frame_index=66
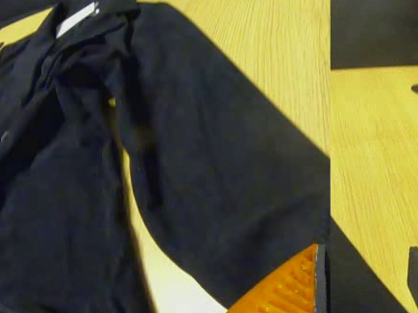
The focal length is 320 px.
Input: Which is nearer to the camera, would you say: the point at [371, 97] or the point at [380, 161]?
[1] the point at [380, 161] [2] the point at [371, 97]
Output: 1
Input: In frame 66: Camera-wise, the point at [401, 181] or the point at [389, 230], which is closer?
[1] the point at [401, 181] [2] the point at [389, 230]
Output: 2
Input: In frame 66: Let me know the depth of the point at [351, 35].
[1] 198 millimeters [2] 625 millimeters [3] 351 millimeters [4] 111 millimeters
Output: 2
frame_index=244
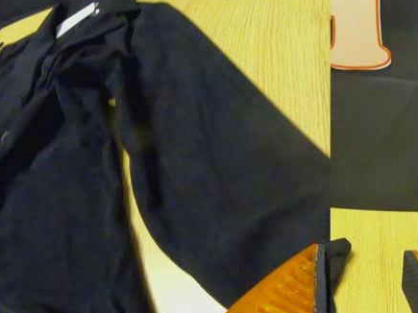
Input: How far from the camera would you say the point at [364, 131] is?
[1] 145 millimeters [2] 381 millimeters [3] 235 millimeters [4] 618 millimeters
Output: 4
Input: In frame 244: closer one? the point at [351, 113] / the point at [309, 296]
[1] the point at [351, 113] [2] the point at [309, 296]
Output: 2
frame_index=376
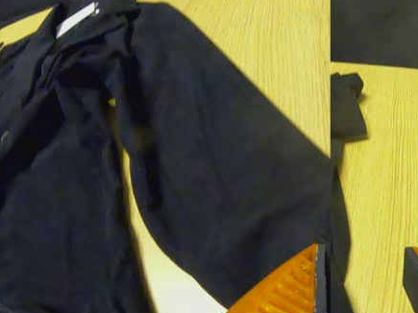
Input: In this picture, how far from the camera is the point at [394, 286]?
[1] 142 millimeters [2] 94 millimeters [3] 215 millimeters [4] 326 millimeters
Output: 3
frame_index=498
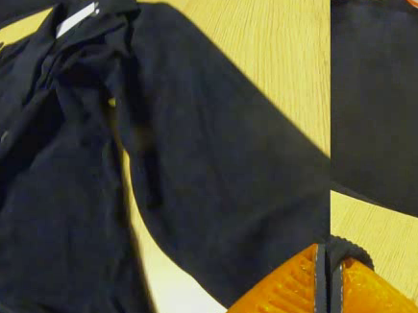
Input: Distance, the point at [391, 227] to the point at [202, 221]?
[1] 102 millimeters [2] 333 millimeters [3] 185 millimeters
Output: 2
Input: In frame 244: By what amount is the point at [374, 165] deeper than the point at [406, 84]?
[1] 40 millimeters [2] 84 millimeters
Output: 2
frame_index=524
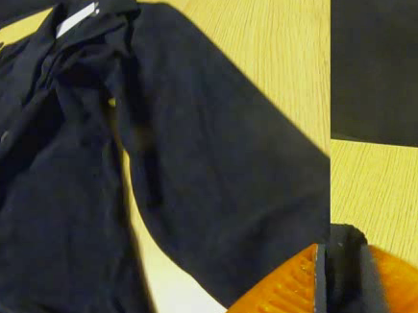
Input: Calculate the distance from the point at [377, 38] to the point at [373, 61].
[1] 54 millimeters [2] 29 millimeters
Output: 2
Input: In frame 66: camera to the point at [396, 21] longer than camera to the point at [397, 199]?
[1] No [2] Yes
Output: 2
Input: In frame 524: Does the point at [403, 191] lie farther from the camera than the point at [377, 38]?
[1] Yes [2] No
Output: 2
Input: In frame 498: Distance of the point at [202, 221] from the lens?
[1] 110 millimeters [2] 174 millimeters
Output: 2
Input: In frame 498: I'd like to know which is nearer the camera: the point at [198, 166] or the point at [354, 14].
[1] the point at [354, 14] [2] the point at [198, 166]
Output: 2
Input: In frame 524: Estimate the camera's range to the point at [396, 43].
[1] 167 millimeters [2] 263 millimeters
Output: 2
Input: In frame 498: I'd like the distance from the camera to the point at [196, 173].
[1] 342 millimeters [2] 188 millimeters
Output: 2
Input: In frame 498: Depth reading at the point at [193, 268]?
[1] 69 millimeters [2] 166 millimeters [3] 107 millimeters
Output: 2
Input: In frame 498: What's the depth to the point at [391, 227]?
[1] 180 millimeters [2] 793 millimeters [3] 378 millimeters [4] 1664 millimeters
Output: 3
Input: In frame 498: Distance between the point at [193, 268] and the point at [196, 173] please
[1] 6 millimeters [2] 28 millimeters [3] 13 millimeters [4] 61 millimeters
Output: 4
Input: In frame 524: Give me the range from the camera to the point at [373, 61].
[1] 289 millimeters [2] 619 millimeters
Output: 1
